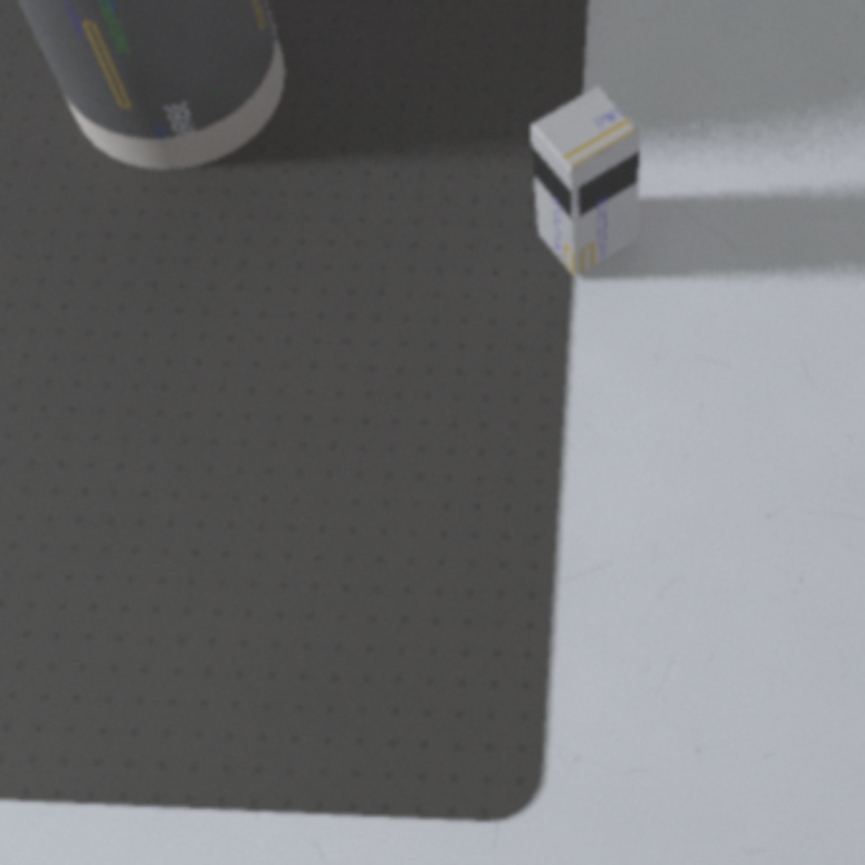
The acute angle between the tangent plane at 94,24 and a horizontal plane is 90 deg.
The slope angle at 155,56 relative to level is 90 deg.
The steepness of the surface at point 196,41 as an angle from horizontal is 90 deg.
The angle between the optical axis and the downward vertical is 27 deg.
